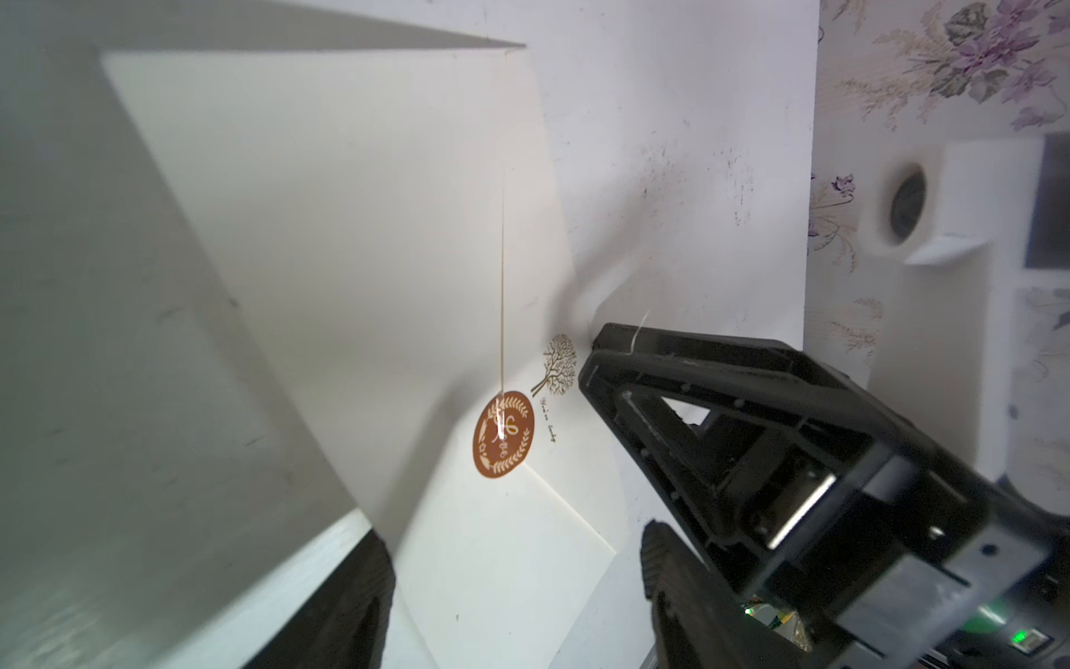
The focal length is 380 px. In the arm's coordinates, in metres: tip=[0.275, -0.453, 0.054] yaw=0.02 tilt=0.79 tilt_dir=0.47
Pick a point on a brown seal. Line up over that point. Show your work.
Brown seal: at (503, 434)
Going straight down, the gripper lands at: (449, 478)
Gap right in the image ≈ 0.022 m
Gap up in the image ≈ 0.009 m
Image right, in the arm's axes = (cos(yaw), sin(yaw)) = (cos(0.02), sin(0.02)) = (1.000, 0.020)
Image up, in the arm's axes = (-sin(yaw), cos(yaw)) = (-0.020, 1.000)
Move = gap right × image right + gap up × image up = 0.022 × (1.000, 0.020) + 0.009 × (-0.020, 1.000) = (0.022, 0.009) m
Target = tip + move = (0.275, -0.453) + (0.022, 0.009) = (0.297, -0.444) m
Length of the move = √(0.022² + 0.009²) = 0.024 m
Already lined up (within 0.02 m)? 0.024 ≥ 0.02, so no
